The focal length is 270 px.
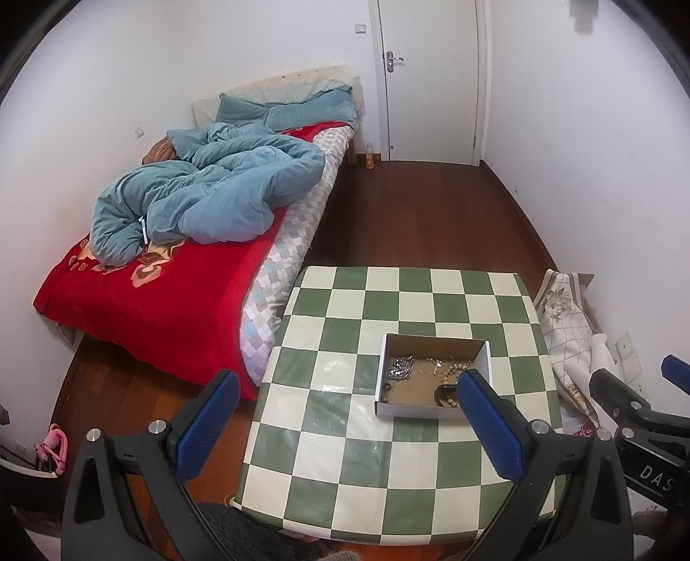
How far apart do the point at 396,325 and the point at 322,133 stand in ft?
4.700

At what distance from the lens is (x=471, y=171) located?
2.049 m

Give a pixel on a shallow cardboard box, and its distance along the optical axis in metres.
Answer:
(430, 343), 0.430 metres

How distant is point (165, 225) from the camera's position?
0.714 meters

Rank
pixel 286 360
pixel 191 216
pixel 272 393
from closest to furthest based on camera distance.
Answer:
pixel 272 393 → pixel 286 360 → pixel 191 216

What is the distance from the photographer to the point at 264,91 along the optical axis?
5.620 feet

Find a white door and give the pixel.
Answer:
(430, 77)

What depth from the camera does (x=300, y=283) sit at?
629 millimetres

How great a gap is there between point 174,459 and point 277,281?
607 mm

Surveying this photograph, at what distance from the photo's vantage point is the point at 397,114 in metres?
1.859

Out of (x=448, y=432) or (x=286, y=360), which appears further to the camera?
(x=286, y=360)

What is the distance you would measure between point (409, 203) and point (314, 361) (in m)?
1.487

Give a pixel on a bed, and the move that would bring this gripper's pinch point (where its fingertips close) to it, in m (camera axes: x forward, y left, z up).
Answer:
(165, 294), offset (0.451, 0.481, 0.032)

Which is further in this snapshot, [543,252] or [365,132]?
[365,132]

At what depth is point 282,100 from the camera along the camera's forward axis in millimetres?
1769

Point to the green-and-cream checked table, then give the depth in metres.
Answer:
[345,454], 0.368 metres

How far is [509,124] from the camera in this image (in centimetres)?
136.2

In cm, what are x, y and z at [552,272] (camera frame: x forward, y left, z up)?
(73.7, -73.6, 7.3)

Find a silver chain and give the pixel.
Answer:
[401, 366]

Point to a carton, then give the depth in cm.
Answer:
[435,411], 35.7 cm

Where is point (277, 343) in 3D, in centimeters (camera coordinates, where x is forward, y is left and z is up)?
(52.1, 14.3, -10.2)

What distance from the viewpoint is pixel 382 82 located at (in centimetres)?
164.9

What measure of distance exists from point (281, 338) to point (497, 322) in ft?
1.508
